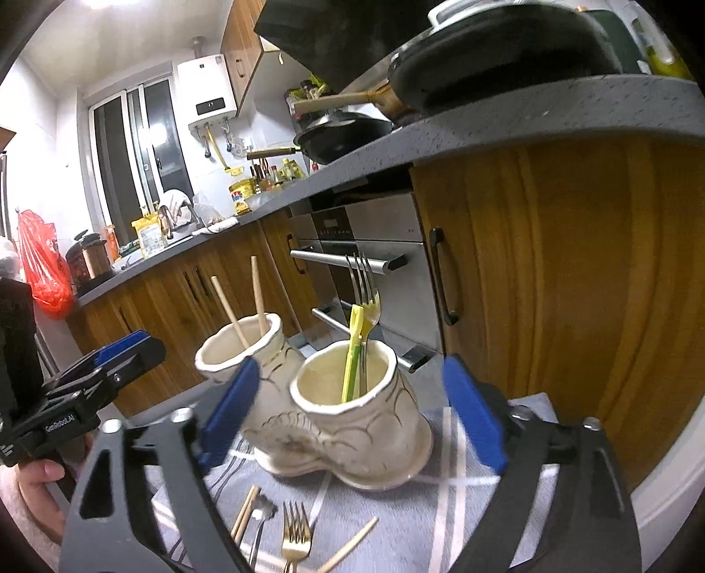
Prompt: Along the viewing direction, how far away is the spot at pixel (480, 388) in centimetres? Use a full sentence.
Response: From where the picture was taken, the spot at pixel (480, 388) is about 8.5 cm away.

Prompt: How far does the spot at pixel (128, 331) lie from the point of view of this shot in centimetres? Use a full sentence.
Response: From the look of it, the spot at pixel (128, 331) is 98.5 cm from the camera.

Prompt: Along the viewing direction, how far away is the spot at pixel (538, 102) in centimetres? Use a full sentence.
Response: The camera sees the spot at pixel (538, 102) at a depth of 14.0 cm.

Prompt: How far do you reckon the spot at pixel (135, 325) is from the spot at pixel (167, 302) in centimetres? Use a full sentence.
Response: The vector from the spot at pixel (135, 325) to the spot at pixel (167, 302) has a length of 21.7 cm.

Prompt: Determine the distance from the spot at pixel (480, 388) to the spot at pixel (516, 276). Use centimetres. Use a full sentence.
Response: The distance separating the spot at pixel (480, 388) and the spot at pixel (516, 276) is roughly 24.2 cm.

Prompt: what's the real distance the spot at pixel (128, 331) to the spot at pixel (146, 288)
Use centimetres. Use a full sentence.
Response: Between the spot at pixel (128, 331) and the spot at pixel (146, 288), the distance is 24.6 cm.

Prompt: Is the spot at pixel (516, 276) less than 37 cm from the camera?
Response: Yep.

Prompt: What's the z-distance of the spot at pixel (146, 288) from the camera in centimetres? Use a full sentence.
Response: Relative to the camera, the spot at pixel (146, 288) sits at a depth of 101.5 cm.

